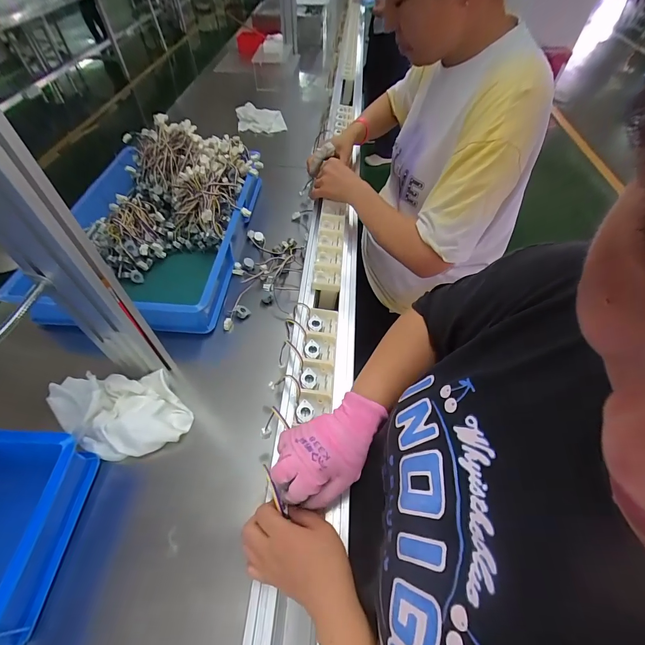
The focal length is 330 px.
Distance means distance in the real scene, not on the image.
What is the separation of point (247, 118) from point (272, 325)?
1008 millimetres

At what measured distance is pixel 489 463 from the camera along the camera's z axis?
0.751 ft

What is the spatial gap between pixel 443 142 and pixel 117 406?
2.456 ft

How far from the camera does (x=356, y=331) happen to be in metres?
0.871

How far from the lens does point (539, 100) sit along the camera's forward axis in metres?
0.478

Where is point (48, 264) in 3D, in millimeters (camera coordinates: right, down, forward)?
(-336, -71, 405)

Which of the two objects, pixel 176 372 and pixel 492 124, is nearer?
pixel 492 124

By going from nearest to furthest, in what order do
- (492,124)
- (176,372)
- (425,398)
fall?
(425,398), (492,124), (176,372)

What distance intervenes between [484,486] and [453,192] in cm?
45.5

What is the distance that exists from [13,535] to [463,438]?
66.9 centimetres

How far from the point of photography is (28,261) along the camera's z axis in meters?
0.404

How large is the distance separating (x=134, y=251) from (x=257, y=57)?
1.230m

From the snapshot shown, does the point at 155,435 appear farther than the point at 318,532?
Yes

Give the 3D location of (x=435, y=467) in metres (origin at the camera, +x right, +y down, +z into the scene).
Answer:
(0.089, 0.114, 0.260)

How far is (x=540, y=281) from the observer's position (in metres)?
0.249

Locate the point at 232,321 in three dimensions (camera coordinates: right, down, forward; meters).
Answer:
(-0.201, -0.003, 0.737)

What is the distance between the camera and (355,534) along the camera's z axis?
633 millimetres

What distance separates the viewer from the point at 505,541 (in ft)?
0.642

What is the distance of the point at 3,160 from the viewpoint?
0.307 m

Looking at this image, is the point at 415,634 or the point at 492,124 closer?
the point at 415,634

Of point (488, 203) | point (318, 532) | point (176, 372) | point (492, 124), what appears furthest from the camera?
point (176, 372)

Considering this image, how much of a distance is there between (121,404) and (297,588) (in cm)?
43.0

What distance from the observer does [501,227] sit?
704mm
